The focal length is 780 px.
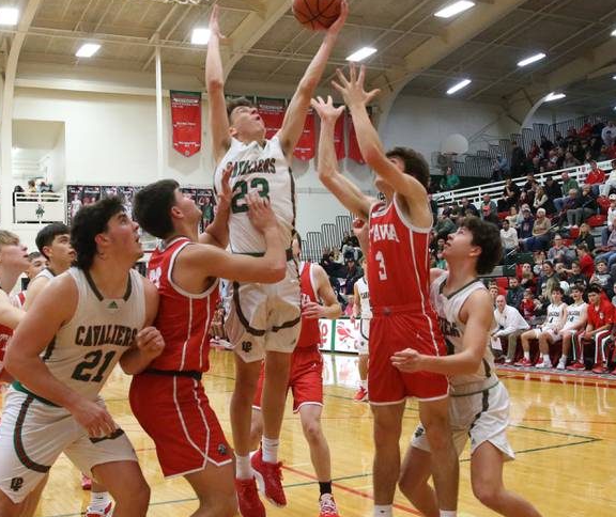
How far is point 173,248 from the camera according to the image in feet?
11.1

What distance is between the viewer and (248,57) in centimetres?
2318

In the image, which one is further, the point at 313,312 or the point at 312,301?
the point at 312,301

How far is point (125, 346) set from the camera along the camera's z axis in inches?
129

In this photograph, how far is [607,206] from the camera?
17.0 m

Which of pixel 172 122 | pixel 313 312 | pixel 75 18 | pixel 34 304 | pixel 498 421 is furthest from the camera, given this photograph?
pixel 172 122

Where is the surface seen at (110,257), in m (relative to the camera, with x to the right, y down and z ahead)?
(-0.81, 0.00, 3.18)

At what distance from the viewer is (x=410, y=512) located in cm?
507

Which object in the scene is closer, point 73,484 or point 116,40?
point 73,484

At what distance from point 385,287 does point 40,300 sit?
5.59 feet

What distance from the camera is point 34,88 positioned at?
22.5 m

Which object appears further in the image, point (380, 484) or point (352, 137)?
point (352, 137)

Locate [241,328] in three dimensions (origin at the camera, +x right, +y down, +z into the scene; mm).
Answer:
(-358, 375, 4152)

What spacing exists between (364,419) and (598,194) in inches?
440

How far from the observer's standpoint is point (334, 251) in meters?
22.1

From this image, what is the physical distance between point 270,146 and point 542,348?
35.1 feet

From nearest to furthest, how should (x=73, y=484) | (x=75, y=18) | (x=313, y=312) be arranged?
(x=313, y=312)
(x=73, y=484)
(x=75, y=18)

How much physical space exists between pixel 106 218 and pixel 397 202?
1496 mm

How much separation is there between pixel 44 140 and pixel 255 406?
69.2 ft

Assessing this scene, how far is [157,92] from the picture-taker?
21.9m

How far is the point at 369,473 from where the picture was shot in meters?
6.24

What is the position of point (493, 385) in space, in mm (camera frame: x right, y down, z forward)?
(940, 644, 3992)

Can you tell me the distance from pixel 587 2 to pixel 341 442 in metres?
18.3
